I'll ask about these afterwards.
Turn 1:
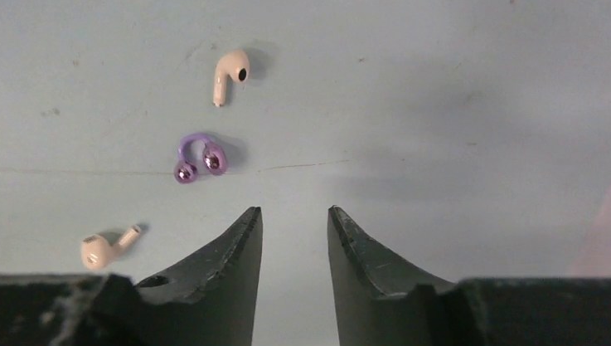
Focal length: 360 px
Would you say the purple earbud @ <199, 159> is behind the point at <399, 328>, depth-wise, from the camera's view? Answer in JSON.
{"value": true}

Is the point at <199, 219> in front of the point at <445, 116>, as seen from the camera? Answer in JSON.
{"value": true}

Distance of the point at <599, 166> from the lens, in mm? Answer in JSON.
{"value_mm": 382}

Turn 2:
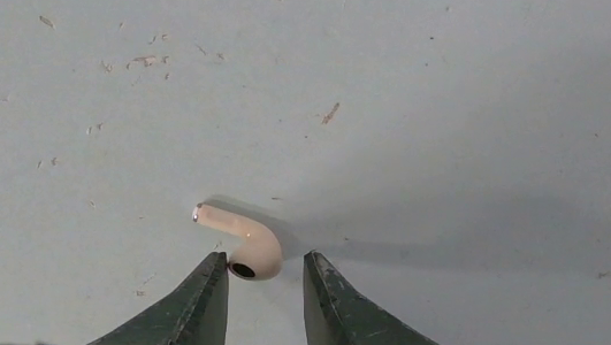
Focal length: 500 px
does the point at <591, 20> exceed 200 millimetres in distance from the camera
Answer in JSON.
{"value": false}

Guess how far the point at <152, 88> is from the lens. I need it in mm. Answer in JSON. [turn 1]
{"value_mm": 178}

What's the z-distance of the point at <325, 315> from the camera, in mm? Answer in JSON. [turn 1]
{"value_mm": 286}

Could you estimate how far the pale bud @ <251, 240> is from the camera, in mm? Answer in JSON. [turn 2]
{"value_mm": 154}

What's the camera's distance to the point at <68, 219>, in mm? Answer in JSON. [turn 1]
{"value_mm": 182}

